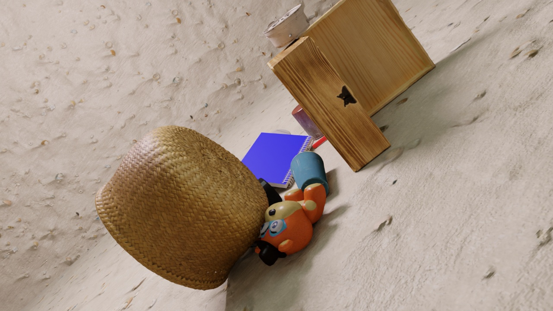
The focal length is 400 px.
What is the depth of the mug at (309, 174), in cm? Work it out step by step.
Edges: (303, 151), (303, 191)
Actual span ≈ 8.6 cm
Span in pixels = 191 − 151 = 40 px
Distance = focal length × actual span ÷ span in pixels = 400 × 8.6 ÷ 40 = 86.0 cm
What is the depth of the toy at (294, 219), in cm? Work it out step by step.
Edges: (308, 185), (273, 264)
Actual span ≈ 15.7 cm
Span in pixels = √((308 − 273)² + (264 − 185)²) = 86 px
Distance = focal length × actual span ÷ span in pixels = 400 × 15.7 ÷ 86 = 73.0 cm
